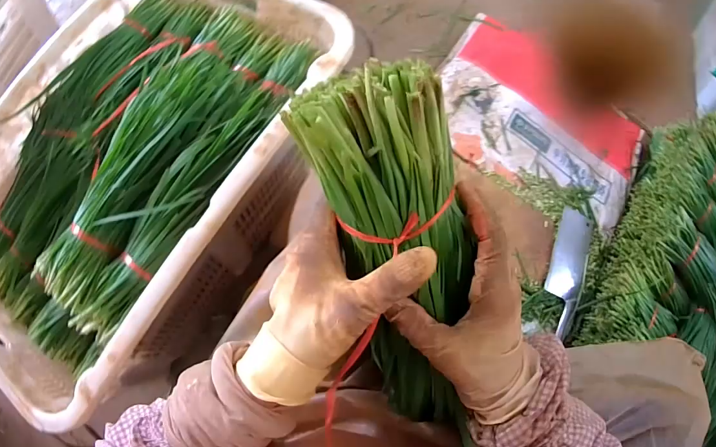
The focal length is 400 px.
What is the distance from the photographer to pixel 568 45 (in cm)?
99.9

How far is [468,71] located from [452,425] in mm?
841

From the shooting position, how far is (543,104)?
913mm

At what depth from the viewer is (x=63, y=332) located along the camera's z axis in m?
0.43

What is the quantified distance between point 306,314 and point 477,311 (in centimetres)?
11.0

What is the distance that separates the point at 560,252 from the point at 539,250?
5.0cm

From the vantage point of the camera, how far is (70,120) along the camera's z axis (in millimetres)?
517

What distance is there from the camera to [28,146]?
0.52m

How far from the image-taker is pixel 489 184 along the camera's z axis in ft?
2.72

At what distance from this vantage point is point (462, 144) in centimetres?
84.8

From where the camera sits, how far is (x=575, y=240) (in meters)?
0.80

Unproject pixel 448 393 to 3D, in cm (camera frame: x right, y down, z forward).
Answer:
(7.5, 13.4, 29.0)

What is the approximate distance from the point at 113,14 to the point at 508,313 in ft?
2.50

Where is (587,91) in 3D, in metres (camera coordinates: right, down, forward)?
(0.655, -0.364, 0.934)

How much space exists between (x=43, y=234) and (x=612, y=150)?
1.25 metres

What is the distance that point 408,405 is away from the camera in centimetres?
30.0

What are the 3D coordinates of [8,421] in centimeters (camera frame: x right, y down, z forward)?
(-83.6, 49.5, 58.8)

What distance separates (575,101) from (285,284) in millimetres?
1007

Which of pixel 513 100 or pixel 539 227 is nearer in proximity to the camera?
pixel 539 227
